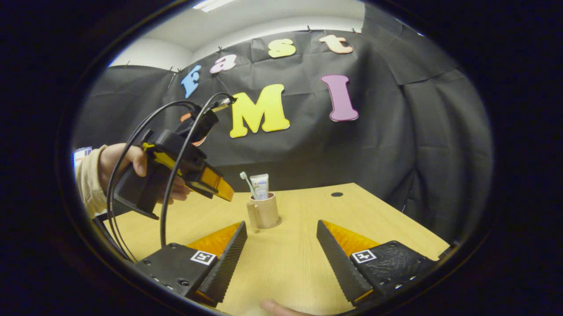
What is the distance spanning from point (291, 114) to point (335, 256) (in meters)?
0.71

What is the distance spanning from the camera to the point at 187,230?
32.9cm

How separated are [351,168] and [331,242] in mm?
631

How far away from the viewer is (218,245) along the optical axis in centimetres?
9.0

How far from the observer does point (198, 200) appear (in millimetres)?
612

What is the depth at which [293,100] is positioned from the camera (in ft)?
2.24

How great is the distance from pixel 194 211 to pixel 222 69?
3.575 ft

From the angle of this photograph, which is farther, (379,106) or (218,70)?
(218,70)

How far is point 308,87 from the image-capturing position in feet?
2.16

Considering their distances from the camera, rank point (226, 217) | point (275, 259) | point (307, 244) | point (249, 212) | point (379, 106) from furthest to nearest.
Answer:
point (379, 106)
point (226, 217)
point (249, 212)
point (307, 244)
point (275, 259)

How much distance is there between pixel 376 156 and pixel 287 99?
0.57 m

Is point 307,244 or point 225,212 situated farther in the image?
point 225,212

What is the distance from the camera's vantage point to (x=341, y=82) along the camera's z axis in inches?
23.43

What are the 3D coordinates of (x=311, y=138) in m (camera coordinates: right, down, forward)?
(0.137, -0.132, 0.667)

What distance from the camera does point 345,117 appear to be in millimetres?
611

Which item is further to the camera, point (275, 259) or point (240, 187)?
point (240, 187)

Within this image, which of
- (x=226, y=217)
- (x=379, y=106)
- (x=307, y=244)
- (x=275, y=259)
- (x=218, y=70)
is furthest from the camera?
(x=218, y=70)

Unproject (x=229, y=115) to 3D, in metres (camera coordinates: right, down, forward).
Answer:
(-0.323, -0.318, 0.769)

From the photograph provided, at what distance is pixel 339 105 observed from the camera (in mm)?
612

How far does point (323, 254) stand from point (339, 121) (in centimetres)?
62.5

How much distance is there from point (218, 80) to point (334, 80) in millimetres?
791

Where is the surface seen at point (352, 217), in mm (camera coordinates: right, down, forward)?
(211, 188, 357)

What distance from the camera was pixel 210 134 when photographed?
0.79 meters
